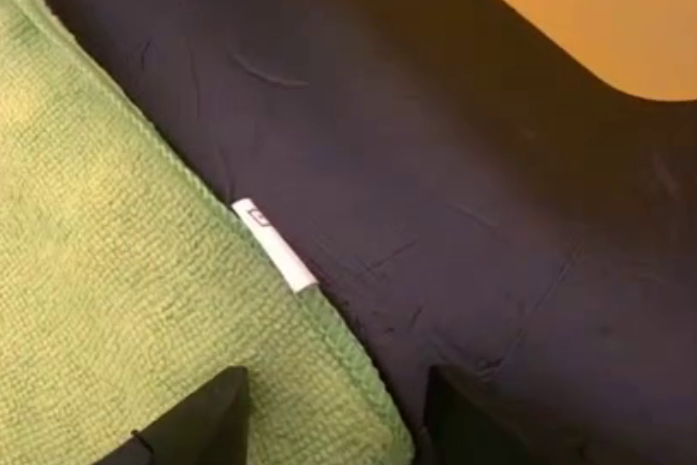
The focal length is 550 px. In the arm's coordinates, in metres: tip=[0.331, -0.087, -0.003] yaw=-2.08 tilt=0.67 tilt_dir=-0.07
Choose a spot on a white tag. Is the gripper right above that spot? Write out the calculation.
White tag: pixel (273, 247)
Where the gripper would land: (341, 390)
Offset right in the image ≈ -0.014 m
Offset up in the image ≈ 0.032 m
Image right, in the arm's axes = (cos(yaw), sin(yaw)) = (cos(-2.08), sin(-2.08)) = (-0.487, -0.873)
Image up, in the arm's axes = (-sin(yaw), cos(yaw)) = (0.873, -0.487)
Move = offset right × image right + offset up × image up = -0.014 × (-0.487, -0.873) + 0.032 × (0.873, -0.487) = (0.035, -0.003) m
Goal = tip + move = (0.331, -0.087) + (0.035, -0.003) = (0.366, -0.090) m
Length of the move = √(0.035² + (-0.003)²) = 0.035 m
Lined up (within 0.02 m)? 0.035 ≥ 0.02, so no
